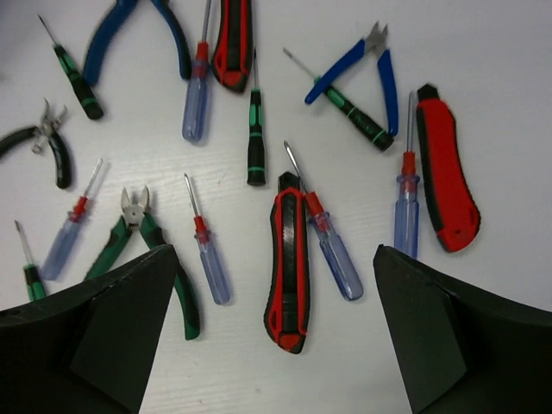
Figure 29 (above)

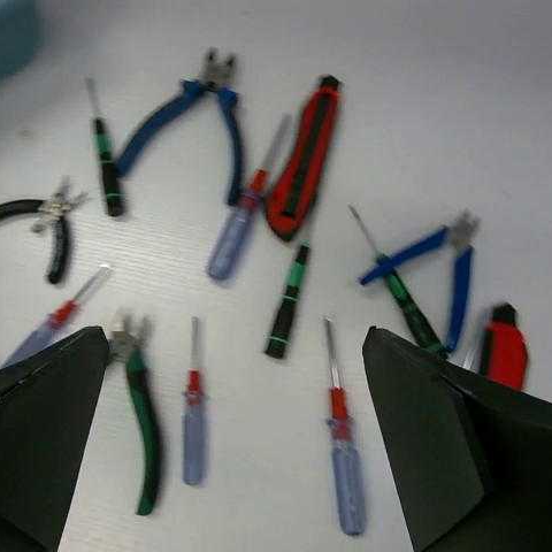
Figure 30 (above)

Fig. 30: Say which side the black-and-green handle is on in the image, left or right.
left
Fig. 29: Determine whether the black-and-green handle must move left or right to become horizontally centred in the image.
right
